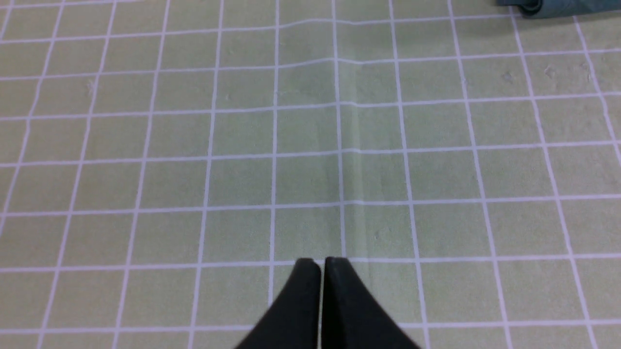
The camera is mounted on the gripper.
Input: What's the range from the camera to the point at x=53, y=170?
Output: about 0.323 m
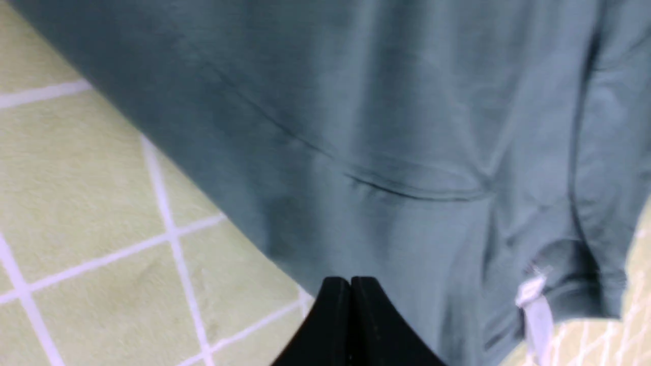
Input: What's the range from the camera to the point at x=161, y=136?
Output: about 0.130 m
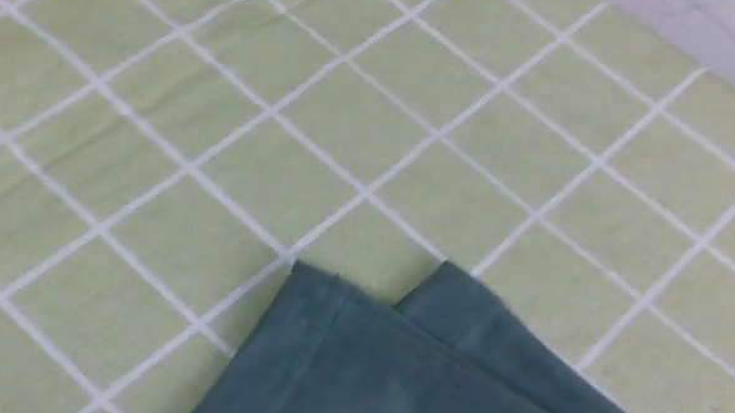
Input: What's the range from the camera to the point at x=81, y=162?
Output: about 0.373 m
